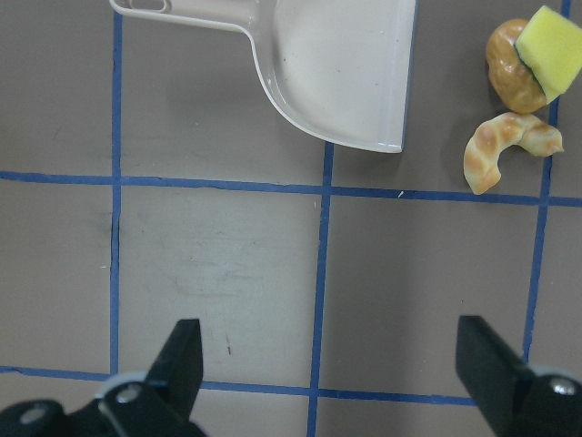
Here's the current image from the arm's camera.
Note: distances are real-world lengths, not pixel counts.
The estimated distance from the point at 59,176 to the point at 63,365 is 22.5 cm.
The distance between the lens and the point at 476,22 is 44.9 cm.
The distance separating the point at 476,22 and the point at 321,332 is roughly 37.7 cm.
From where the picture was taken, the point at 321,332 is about 48.8 cm away.
